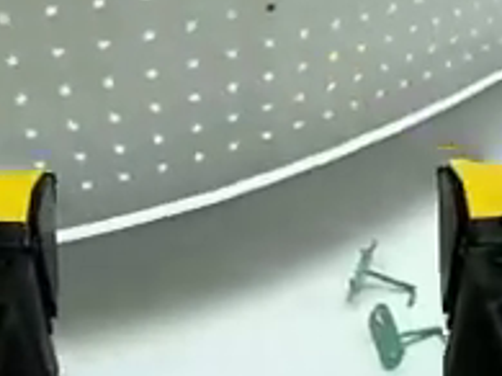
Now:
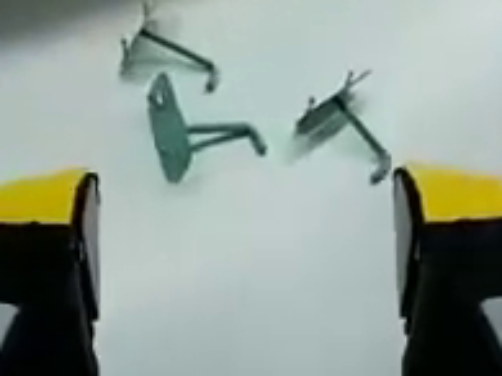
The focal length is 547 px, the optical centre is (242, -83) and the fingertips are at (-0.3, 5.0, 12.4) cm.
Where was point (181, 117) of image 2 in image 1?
[396, 330]
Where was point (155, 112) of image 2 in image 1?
[376, 329]
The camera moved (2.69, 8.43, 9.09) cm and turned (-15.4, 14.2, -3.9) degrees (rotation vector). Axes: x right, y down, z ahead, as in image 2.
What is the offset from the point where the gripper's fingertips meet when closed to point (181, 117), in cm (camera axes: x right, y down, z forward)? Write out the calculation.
In image 1: (396, 330)
Lens distortion: too large to triangulate
Depth ≈ 20.2 cm
Right of the camera ≈ -2.3 cm
Down from the camera ≈ 7.8 cm
From the fingertips = (right, down, depth) - fingertips = (-2.3, 7.8, 20.2) - (-0.3, 5.0, 12.4) = (-2.0, 2.8, 7.8) cm
Is that point where the fingertips would close? no
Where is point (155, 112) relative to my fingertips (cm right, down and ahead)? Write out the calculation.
In image 1: (376, 329)
Lens distortion: too large to triangulate
Depth ≈ 20.6 cm
Right of the camera ≈ -3.4 cm
Down from the camera ≈ 7.7 cm
From the fingertips = (right, down, depth) - fingertips = (-3.4, 7.7, 20.6) - (-0.3, 5.0, 12.4) = (-3.1, 2.7, 8.2) cm
Is that point where the fingertips would close? no
